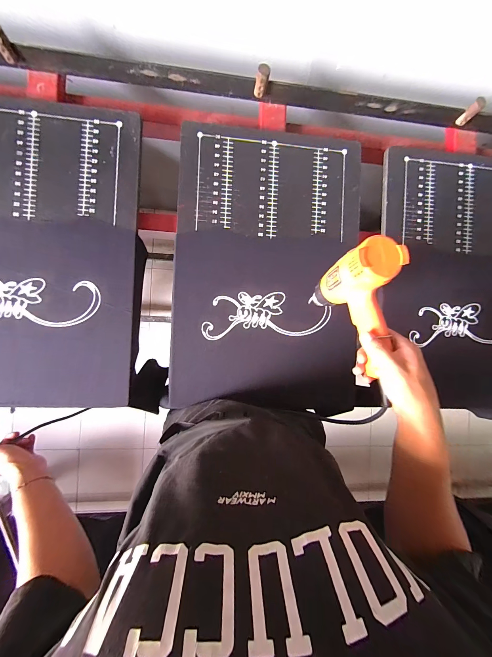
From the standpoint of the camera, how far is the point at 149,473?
1.331ft

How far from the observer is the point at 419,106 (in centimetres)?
61.6

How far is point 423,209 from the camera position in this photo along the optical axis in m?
0.630

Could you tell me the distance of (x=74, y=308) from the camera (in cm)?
53.5

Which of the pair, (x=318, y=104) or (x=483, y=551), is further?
(x=483, y=551)

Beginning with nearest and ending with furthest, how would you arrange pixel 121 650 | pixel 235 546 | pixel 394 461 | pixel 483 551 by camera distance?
pixel 121 650 < pixel 235 546 < pixel 394 461 < pixel 483 551

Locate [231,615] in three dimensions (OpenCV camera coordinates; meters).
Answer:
(-0.010, 0.198, 0.185)

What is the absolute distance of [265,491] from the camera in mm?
293

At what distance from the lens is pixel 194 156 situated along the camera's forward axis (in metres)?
0.567

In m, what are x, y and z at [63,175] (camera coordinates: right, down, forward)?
(-0.365, -0.307, 0.536)

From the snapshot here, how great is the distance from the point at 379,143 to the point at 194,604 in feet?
3.001

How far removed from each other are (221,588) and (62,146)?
733mm

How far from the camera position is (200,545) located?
0.755 ft

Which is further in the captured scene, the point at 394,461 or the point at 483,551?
the point at 483,551

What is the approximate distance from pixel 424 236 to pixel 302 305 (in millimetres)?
341

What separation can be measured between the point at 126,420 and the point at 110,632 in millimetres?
1520

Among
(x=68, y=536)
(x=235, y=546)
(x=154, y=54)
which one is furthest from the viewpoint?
(x=154, y=54)

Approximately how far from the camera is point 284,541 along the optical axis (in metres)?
0.234

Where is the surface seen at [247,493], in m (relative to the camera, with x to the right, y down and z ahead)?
(0.001, 0.178, 0.289)

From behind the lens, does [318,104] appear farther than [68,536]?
Yes

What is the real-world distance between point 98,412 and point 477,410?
1.644 m

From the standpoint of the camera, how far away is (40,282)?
526 millimetres

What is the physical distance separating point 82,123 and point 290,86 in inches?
17.11
